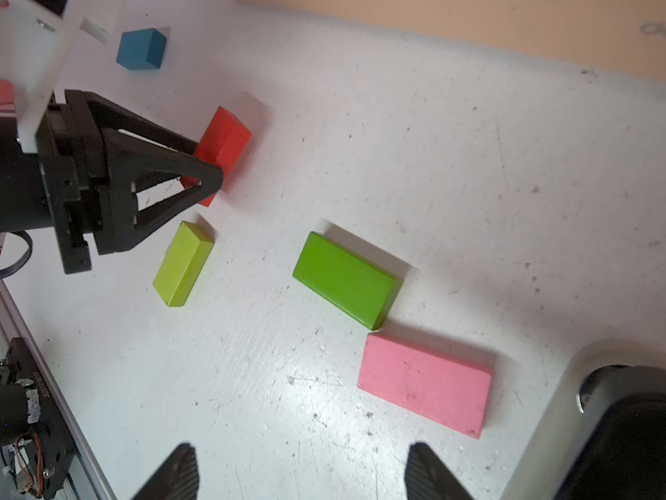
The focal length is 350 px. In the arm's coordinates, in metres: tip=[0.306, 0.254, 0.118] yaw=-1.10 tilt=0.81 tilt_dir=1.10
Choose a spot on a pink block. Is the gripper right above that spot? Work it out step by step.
Pink block: pixel (415, 377)
Spot straight below the gripper: (405, 402)
Gap right in the image ~ 0.006 m
Gap up in the image ~ 0.012 m
Image right, in the arm's axes = (cos(yaw), sin(yaw)) = (cos(-1.10), sin(-1.10)) = (0.454, -0.891)
Image up, in the arm's axes = (-sin(yaw), cos(yaw)) = (0.891, 0.454)
Move = gap right * image right + gap up * image up = 0.006 * (0.454, -0.891) + 0.012 * (0.891, 0.454) = (0.013, 0.000) m
Target = tip + move = (0.306, 0.254) + (0.013, 0.000) = (0.319, 0.254) m
Distance to move = sqrt(0.013**2 + 0.000**2) = 0.013 m
Lined up (within 0.02 m)? 0.013 < 0.02, so yes
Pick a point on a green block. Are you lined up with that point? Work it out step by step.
Green block: pixel (337, 275)
Spot straight below the gripper: (405, 402)
Gap right in the image ~ -0.036 m
Gap up in the image ~ 0.062 m
Image right, in the arm's axes = (cos(yaw), sin(yaw)) = (cos(-1.10), sin(-1.10)) = (0.454, -0.891)
Image up, in the arm's axes = (-sin(yaw), cos(yaw)) = (0.891, 0.454)
Move = gap right * image right + gap up * image up = -0.036 * (0.454, -0.891) + 0.062 * (0.891, 0.454) = (0.039, 0.060) m
Target = tip + move = (0.306, 0.254) + (0.039, 0.060) = (0.345, 0.314) m
Distance to move = sqrt(0.039**2 + 0.060**2) = 0.072 m
Lined up (within 0.02 m)? 0.072 >= 0.02, so no
